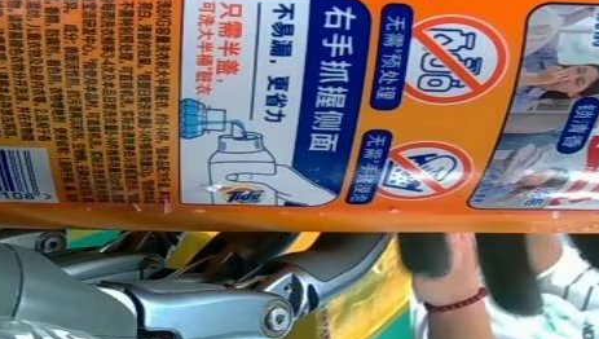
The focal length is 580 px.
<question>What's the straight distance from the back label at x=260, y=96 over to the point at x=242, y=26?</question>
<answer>1.3cm</answer>
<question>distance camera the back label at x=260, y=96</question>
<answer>10.2cm</answer>
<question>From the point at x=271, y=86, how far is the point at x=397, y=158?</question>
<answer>2.8cm</answer>
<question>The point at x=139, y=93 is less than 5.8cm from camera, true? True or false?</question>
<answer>false</answer>
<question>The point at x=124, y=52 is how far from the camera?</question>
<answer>9.5cm</answer>
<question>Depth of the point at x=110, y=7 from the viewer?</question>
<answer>9.1cm</answer>
